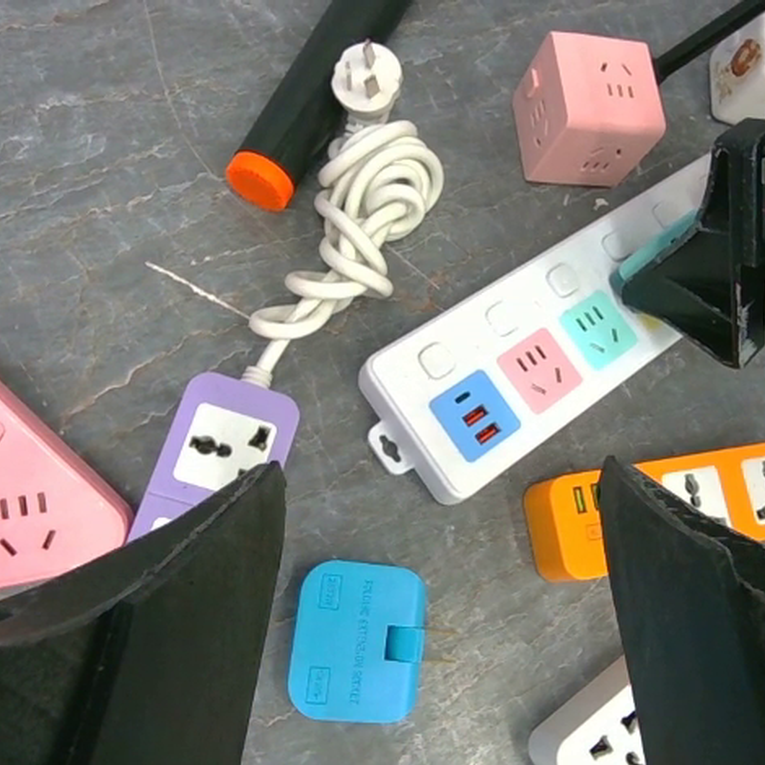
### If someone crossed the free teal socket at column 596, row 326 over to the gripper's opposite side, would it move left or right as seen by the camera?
left

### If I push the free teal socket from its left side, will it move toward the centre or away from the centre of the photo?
away from the centre

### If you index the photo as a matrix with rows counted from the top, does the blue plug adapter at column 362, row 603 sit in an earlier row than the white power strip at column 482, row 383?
no

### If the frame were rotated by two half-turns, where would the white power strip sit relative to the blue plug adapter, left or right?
right

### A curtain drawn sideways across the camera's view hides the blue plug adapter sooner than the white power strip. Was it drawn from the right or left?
left

